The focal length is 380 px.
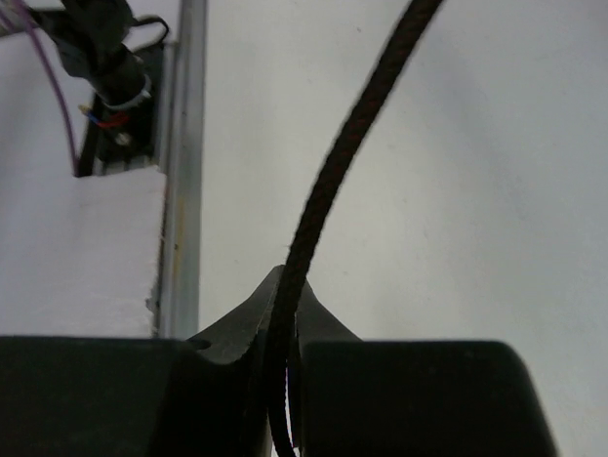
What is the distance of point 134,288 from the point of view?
0.36 meters

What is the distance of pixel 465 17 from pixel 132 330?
1.669 ft

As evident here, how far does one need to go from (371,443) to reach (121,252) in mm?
404

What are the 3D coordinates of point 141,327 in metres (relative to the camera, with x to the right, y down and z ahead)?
(-0.145, 0.089, 0.339)

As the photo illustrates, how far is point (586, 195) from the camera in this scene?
324 millimetres

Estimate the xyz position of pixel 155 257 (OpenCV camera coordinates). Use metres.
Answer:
(-0.146, 0.028, 0.374)

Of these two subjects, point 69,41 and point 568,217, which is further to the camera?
point 69,41

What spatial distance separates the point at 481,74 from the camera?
0.41 m

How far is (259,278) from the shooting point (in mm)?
344

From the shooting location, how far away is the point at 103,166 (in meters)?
0.46

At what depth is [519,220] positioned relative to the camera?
32.5 centimetres

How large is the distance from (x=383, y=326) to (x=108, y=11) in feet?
1.35

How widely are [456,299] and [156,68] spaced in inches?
18.82

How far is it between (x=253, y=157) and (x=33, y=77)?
0.43 metres

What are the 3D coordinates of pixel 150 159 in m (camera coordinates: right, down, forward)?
(-0.179, -0.080, 0.446)

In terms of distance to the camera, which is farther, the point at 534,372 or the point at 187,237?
the point at 187,237

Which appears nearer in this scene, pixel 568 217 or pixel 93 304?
pixel 568 217

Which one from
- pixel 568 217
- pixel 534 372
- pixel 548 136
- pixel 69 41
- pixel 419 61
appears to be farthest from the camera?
pixel 419 61

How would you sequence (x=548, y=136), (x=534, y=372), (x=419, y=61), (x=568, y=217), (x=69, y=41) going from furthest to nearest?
(x=419, y=61) > (x=69, y=41) > (x=548, y=136) > (x=568, y=217) > (x=534, y=372)

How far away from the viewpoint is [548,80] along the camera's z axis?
39.2 cm

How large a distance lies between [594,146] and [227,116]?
377 mm

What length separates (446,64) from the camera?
1.412ft

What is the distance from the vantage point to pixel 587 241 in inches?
12.01
